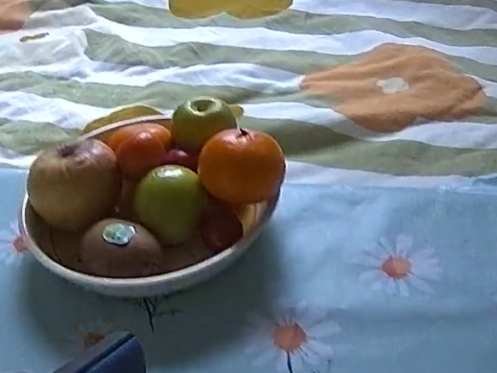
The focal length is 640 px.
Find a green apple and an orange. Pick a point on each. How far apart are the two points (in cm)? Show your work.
Green apple: pixel (199, 118), depth ≈ 48.0 cm
Orange: pixel (242, 165), depth ≈ 43.5 cm
Gap across the image ≈ 5.6 cm
Depth gap = 48.0 − 43.5 = 4.5 cm
Total distance = √(gap across the image² + depth gap²) = √(5.6² + 4.5²) = 7.2 cm
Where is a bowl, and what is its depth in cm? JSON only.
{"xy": [52, 250], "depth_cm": 43.4}
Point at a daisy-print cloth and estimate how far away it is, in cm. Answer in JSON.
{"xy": [370, 362], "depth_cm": 38.7}
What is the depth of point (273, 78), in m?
1.032
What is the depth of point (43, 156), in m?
0.440
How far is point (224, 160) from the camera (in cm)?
43.7
